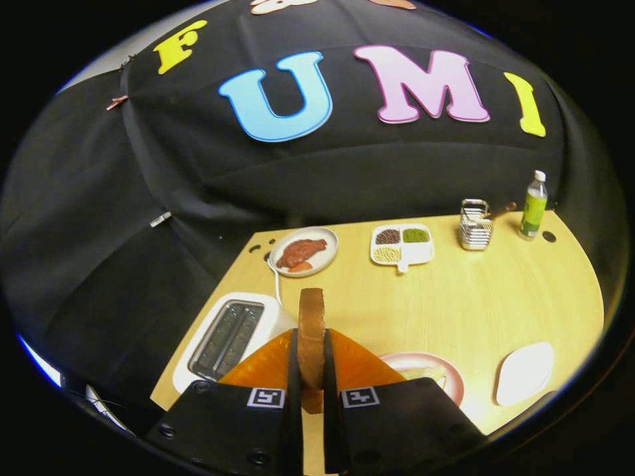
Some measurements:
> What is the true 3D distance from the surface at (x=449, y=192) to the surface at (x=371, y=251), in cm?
36.4
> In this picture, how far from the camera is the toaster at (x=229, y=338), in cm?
24.8
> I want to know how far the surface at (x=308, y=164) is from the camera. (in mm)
642
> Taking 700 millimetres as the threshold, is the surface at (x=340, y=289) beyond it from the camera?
no
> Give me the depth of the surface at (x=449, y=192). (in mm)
596
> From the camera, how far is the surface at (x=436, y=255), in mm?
478
